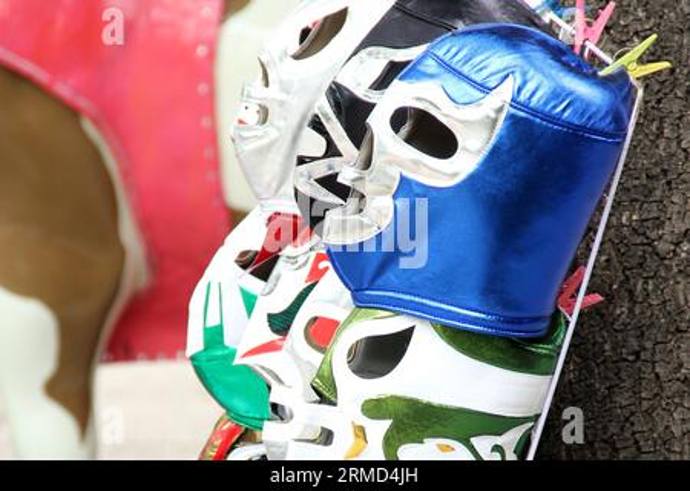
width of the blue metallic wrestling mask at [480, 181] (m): 0.266
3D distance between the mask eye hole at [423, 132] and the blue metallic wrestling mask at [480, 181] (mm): 76
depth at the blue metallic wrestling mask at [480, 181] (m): 1.506
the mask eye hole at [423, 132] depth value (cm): 154.9
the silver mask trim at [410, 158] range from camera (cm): 152.4
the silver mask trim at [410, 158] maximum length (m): 0.204
